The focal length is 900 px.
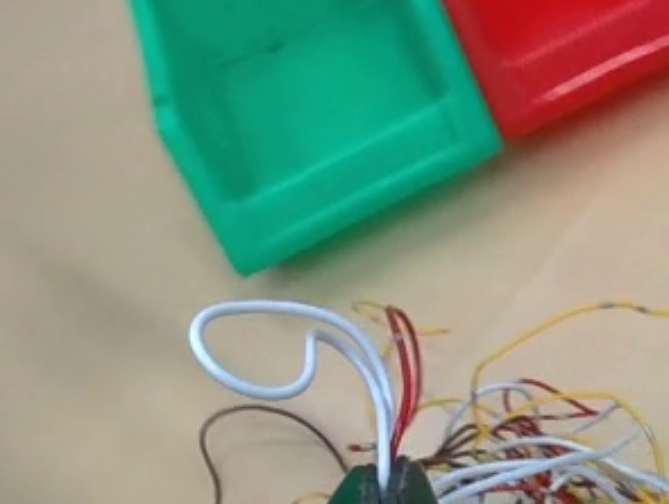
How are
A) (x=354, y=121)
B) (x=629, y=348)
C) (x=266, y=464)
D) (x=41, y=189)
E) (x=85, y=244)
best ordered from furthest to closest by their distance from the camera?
(x=41, y=189)
(x=85, y=244)
(x=354, y=121)
(x=266, y=464)
(x=629, y=348)

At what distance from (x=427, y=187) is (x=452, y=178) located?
35 mm

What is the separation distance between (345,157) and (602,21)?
0.373ft

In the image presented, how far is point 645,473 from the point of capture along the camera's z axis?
27.0cm

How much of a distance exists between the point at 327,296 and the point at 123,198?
15.4 cm

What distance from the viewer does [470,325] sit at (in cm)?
34.7

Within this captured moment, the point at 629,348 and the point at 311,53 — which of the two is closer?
the point at 629,348

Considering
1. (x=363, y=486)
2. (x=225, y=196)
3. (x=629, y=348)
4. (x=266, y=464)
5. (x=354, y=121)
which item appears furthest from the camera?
(x=354, y=121)

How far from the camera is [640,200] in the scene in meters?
0.352

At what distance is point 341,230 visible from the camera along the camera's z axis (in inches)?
16.06

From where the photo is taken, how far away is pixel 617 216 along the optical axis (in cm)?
35.1

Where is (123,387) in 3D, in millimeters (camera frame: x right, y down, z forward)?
(-93, 60, 404)

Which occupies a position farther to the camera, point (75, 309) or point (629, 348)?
point (75, 309)

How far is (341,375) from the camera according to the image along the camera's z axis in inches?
14.10

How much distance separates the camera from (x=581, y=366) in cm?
31.7

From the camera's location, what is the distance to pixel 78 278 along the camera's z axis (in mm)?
463

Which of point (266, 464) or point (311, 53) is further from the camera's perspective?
point (311, 53)

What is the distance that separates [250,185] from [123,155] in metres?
0.106

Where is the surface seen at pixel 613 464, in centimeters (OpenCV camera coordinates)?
(8.8, 6.7, 27.2)

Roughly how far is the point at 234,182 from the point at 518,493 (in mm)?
196

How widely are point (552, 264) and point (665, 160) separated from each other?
2.54 inches

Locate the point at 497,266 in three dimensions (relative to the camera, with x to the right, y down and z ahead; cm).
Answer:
(6.6, 0.6, 36.0)

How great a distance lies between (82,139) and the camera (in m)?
0.537
